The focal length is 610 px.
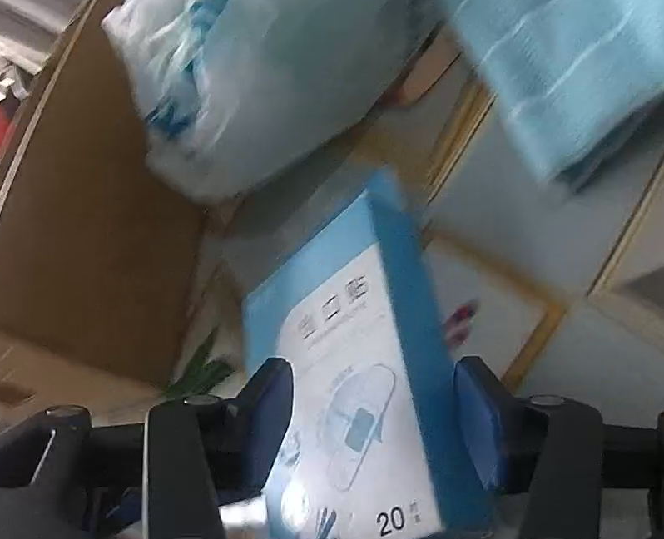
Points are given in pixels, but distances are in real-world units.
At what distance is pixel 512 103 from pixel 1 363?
0.295 metres

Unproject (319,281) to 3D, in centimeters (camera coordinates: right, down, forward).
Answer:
(-0.4, 0.3, 17.0)

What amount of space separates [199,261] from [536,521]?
0.309 m

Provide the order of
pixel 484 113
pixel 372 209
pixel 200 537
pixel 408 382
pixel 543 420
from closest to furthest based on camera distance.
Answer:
pixel 200 537 → pixel 543 420 → pixel 408 382 → pixel 372 209 → pixel 484 113

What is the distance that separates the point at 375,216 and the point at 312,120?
0.333ft

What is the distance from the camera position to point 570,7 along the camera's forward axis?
6.56 inches

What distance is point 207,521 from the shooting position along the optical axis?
0.066 meters

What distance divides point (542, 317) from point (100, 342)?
0.738 feet

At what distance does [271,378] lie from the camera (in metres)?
0.117

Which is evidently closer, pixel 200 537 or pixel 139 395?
pixel 200 537

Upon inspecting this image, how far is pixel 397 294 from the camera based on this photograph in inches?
5.83

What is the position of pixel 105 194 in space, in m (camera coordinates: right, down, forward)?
(-0.125, -0.040, 0.325)

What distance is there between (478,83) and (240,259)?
0.152 m

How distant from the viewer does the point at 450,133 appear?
220 millimetres

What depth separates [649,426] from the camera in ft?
0.414

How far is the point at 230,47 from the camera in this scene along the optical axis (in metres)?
0.239

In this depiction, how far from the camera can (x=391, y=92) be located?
0.261 m

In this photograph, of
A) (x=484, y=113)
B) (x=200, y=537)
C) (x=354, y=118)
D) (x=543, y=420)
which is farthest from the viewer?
(x=354, y=118)

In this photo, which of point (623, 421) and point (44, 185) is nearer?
point (623, 421)

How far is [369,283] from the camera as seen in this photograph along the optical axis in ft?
0.502

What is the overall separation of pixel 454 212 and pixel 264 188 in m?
0.142

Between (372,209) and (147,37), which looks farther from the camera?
(147,37)

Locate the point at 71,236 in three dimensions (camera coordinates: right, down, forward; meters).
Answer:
(-0.135, -0.016, 0.305)
